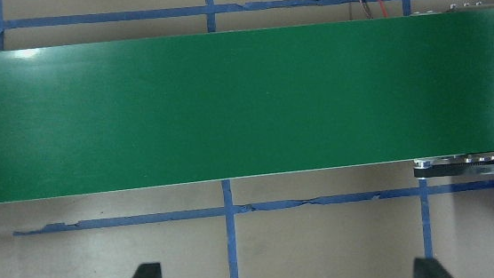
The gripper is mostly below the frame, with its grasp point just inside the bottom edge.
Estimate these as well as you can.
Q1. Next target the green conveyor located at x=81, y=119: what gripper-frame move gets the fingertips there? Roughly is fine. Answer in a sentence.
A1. Getting the fingertips onto the green conveyor located at x=81, y=119 requires moving 18 cm to the left, 3 cm up and 26 cm forward.

